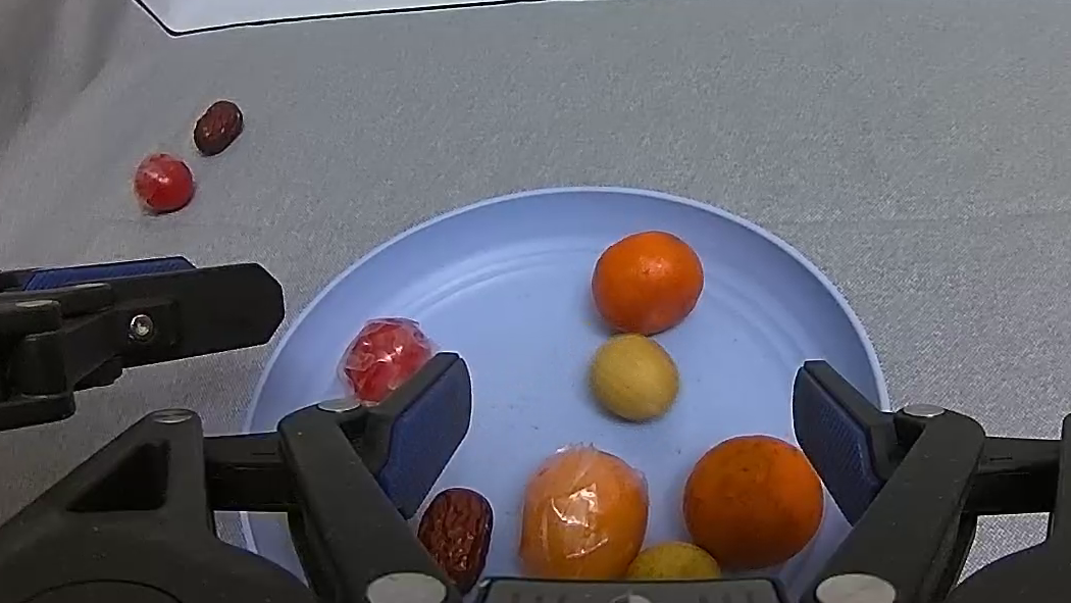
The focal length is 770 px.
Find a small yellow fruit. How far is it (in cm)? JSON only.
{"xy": [632, 378], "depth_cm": 23.3}
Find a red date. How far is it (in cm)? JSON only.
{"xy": [457, 533], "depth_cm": 19.5}
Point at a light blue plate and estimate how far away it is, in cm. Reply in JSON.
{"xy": [773, 347], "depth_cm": 25.4}
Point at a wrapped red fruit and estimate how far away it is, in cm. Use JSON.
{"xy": [386, 357], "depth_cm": 23.8}
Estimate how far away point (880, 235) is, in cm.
30.2
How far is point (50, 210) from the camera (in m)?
0.353
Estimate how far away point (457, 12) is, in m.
0.484
